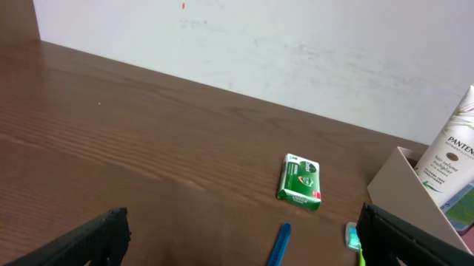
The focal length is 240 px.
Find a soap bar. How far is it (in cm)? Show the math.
Location: (298, 191)
Edges: (281, 177), (319, 186)
Size in the image = sqrt((319 - 281)**2 + (186 - 177)**2) = 39 px
Real size ~ 5.6 cm
Distance from the camera = focal length * real size / size in the image = 240 * 5.6 / 39 = 34.5 cm
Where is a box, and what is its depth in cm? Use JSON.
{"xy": [398, 194], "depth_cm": 32.5}
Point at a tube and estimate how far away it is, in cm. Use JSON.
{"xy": [445, 165], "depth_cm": 29.4}
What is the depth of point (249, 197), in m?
0.33
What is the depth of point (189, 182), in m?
0.33
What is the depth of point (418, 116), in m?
0.60
